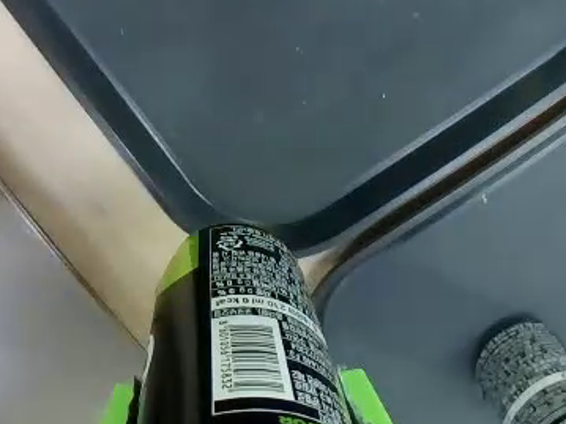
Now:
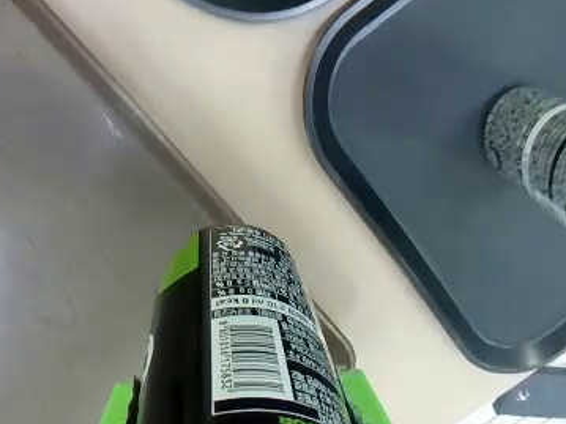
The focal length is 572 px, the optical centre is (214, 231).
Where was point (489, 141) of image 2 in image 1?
[479, 376]
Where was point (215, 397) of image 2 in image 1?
on the gripper
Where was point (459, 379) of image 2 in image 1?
out of view
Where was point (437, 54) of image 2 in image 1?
[439, 288]
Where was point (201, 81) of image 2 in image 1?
hidden
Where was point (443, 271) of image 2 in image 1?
out of view
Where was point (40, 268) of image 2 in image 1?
out of view
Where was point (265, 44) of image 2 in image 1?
hidden
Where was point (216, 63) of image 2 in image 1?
hidden
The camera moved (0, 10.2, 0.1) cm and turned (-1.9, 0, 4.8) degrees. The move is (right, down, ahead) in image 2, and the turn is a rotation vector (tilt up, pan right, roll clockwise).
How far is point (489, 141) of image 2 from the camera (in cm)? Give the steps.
Match in image 1: (479, 376)
Lens distortion: too large to triangulate
Depth by eye ≈ 27.5 cm
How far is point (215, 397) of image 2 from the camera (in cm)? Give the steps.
Match in image 1: it moves with the camera, so can't triangulate
Depth by eye ≈ 10.3 cm
